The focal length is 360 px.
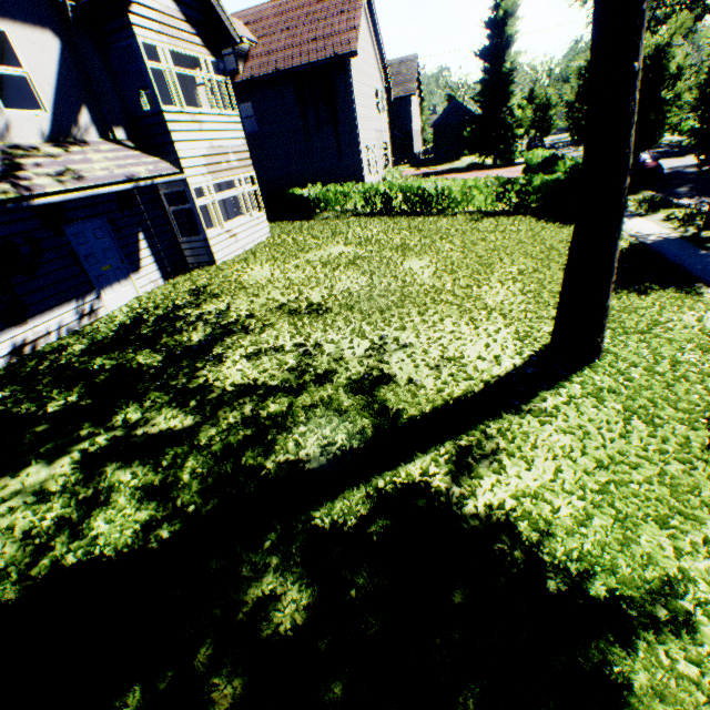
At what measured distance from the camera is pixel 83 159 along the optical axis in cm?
835

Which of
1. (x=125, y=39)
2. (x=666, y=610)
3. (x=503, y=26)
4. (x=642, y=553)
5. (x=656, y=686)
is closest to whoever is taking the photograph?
(x=656, y=686)

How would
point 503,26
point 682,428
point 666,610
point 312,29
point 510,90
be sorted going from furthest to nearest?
point 510,90
point 503,26
point 312,29
point 682,428
point 666,610

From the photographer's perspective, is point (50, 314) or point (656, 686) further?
point (50, 314)

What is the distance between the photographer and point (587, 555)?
11.1ft

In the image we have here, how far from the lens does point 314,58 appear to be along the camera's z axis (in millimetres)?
18969

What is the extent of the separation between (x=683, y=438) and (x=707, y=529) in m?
1.38

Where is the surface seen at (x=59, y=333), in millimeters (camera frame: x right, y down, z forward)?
(-6949, -508, 8344)

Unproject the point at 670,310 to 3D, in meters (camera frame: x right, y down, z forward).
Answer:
(6.83, -0.97, 7.68)

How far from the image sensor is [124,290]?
32.8 feet

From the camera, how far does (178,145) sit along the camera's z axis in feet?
34.1

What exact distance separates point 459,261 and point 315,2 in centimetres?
2080

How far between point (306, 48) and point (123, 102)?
14121 millimetres

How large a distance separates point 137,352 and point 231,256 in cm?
660

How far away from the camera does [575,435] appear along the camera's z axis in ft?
15.7

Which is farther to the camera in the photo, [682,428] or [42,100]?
[42,100]

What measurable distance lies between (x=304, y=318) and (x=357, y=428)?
3.91 meters

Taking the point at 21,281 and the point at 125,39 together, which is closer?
the point at 21,281

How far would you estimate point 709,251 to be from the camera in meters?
10.3

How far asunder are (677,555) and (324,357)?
5219mm

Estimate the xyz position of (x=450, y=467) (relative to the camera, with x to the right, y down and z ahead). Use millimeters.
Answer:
(1156, 1357, 4277)

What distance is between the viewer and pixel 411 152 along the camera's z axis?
1751 inches

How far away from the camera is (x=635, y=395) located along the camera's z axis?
5379 mm
